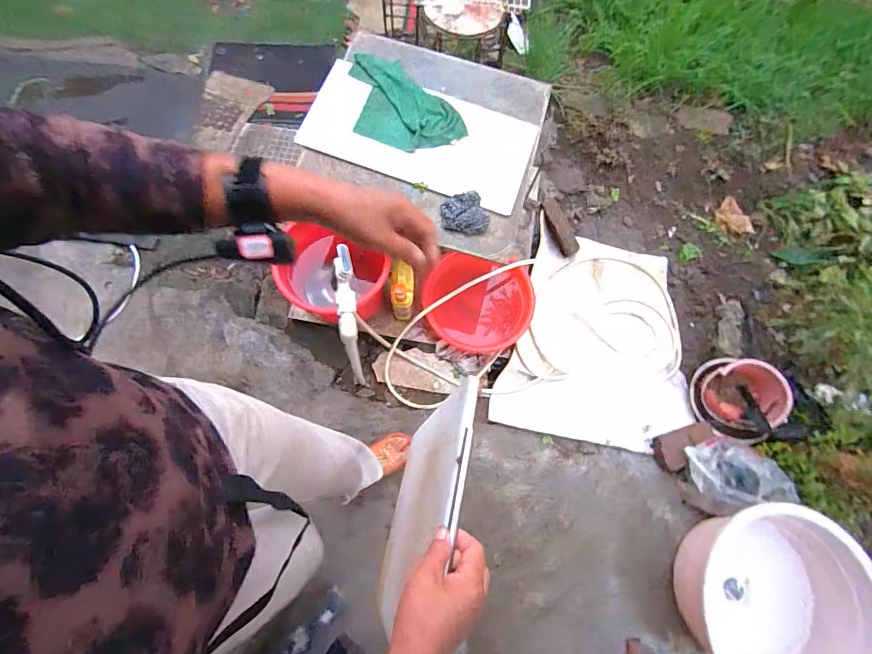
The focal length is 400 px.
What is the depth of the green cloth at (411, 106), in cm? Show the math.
Edge pixels: (348, 74), (461, 116)
Real span ≈ 33.3 cm
Span in the image = √((461 - 348)² + (116 - 74)²) = 121 px
Distance from the camera = focal length × real span / span in the image = 400 × 33.3 / 121 = 110.1 cm
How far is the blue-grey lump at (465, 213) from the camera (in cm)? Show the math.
Edge pixels: (440, 214), (489, 214)
Real span ≈ 12.5 cm
Span in the image = 489 - 440 = 49 px
Distance from the camera = focal length × real span / span in the image = 400 × 12.5 / 49 = 102.0 cm
